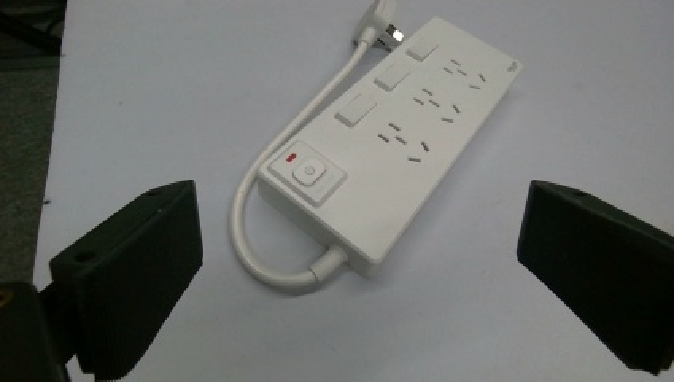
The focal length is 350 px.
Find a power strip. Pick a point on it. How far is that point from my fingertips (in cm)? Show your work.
Where the fingertips would meet: pixel (368, 210), depth ≈ 11.2 cm
Power strip: pixel (350, 179), depth ≈ 19.8 cm
Ahead = object depth - fingertip depth = 19.8 - 11.2 = 8.6 cm
Right of the fingertips ≈ -0.2 cm
Down from the fingertips ≈ -1.3 cm
Distance = √(ahead² + right² + down²) = √(8.6² + (-0.2)² + (-1.3)²) = 8.7 cm
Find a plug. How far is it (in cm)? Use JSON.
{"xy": [375, 29], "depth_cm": 27.3}
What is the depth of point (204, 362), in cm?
16.5
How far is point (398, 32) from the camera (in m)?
0.28
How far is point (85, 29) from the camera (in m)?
0.27
